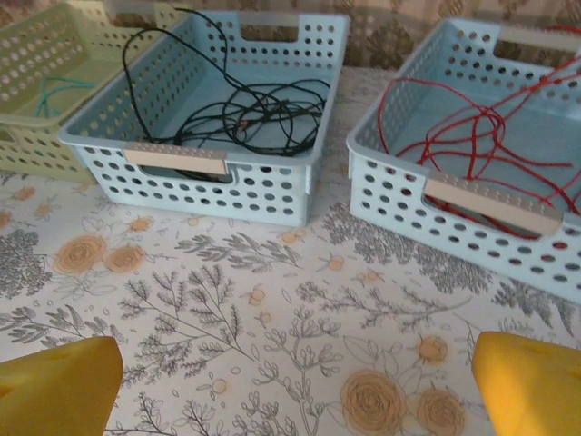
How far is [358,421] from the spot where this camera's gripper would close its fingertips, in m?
0.151

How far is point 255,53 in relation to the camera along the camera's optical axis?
47.9 cm

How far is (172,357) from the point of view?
24.0 centimetres

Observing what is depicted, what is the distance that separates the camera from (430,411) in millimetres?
213

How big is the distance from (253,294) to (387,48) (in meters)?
0.427

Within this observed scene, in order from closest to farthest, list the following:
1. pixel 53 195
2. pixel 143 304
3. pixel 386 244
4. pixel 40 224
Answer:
pixel 143 304 < pixel 386 244 < pixel 40 224 < pixel 53 195

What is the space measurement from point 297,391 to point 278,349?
0.031 metres

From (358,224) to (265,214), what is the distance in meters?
0.082

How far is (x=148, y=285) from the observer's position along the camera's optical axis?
27.9 centimetres

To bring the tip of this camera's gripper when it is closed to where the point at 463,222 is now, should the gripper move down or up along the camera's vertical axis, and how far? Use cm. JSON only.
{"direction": "up", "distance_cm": 3.2}

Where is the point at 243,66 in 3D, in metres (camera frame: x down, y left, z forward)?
(-0.210, 0.069, 0.491)

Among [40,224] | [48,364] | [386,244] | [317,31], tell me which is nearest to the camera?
[48,364]

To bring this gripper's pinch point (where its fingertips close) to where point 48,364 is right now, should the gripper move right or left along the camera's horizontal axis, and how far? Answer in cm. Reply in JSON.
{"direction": "left", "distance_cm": 5.4}

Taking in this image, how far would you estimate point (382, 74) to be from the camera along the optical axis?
0.500 m

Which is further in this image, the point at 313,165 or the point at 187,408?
the point at 313,165

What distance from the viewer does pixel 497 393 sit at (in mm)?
85

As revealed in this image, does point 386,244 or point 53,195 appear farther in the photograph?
point 53,195

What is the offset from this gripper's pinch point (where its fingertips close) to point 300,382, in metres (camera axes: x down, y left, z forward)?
(0.071, -0.004, 0.134)

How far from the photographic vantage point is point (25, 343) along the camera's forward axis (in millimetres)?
249

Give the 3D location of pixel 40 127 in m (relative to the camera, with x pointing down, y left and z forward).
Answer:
(-0.075, 0.210, 0.291)

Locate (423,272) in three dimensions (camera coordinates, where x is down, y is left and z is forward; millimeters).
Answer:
(43, -103, 280)

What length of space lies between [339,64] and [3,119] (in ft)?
0.985

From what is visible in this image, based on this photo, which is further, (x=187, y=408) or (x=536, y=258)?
(x=536, y=258)

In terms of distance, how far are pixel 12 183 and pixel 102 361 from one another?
0.378 meters

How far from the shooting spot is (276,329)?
0.252 m

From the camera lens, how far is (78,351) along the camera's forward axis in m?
0.081

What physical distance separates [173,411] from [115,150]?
18.5 cm
